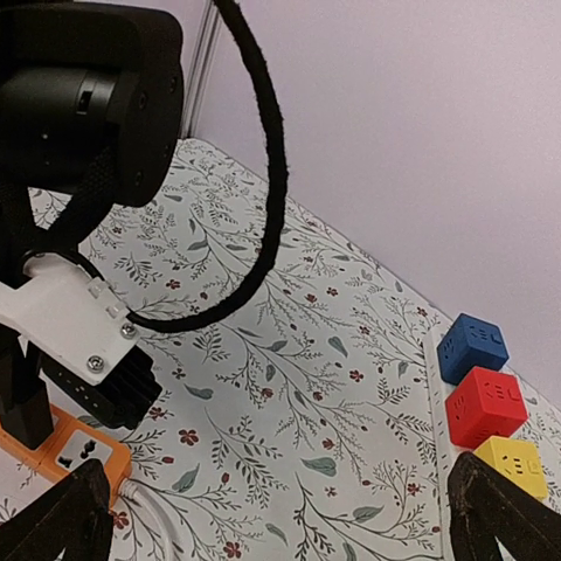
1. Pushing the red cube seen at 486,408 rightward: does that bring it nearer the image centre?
No
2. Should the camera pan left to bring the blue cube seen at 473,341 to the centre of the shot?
No
